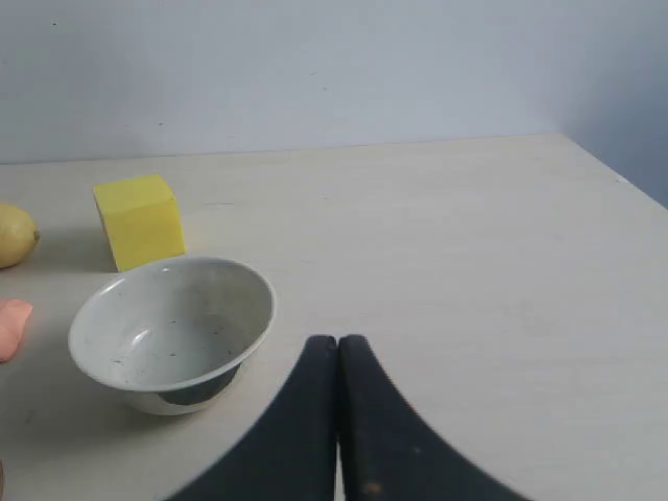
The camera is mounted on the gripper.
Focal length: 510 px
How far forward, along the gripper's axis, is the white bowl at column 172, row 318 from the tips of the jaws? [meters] approximately 0.22 m
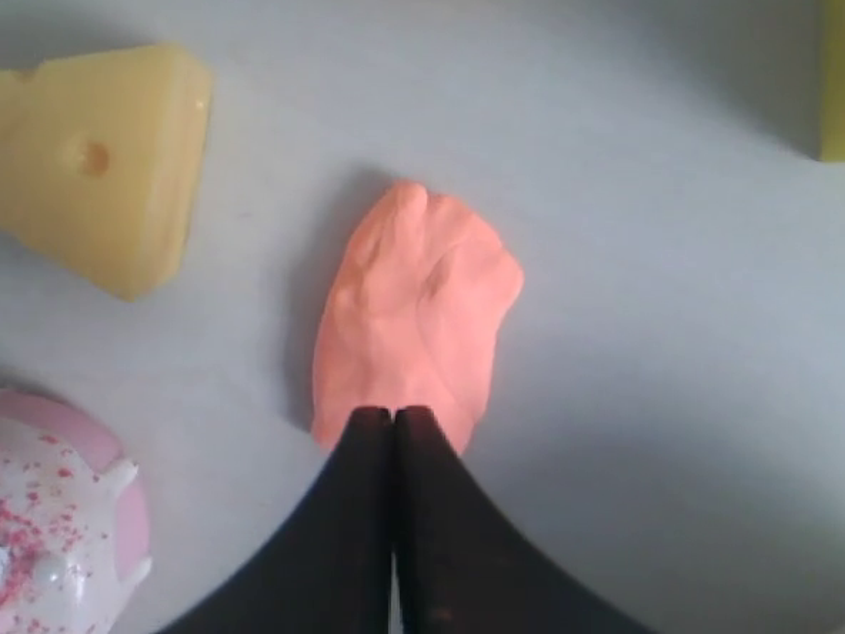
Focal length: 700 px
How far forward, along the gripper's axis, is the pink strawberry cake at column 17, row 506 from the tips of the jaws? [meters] approximately 0.02 m
